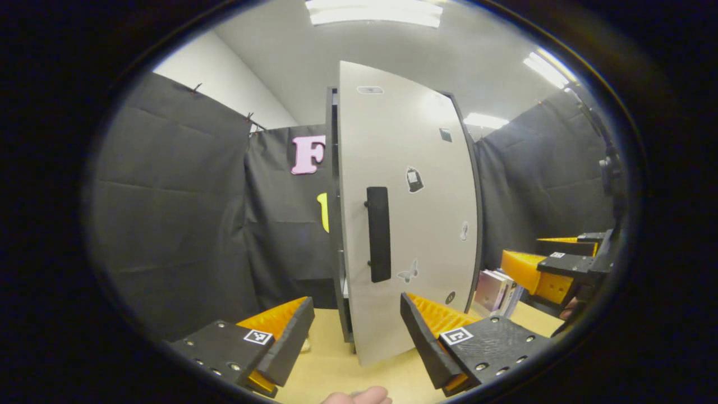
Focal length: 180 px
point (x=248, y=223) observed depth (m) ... 1.126
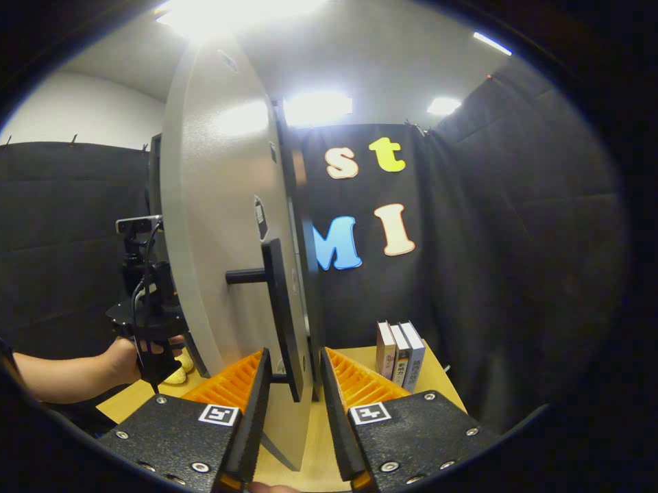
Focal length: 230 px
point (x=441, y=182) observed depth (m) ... 1.053
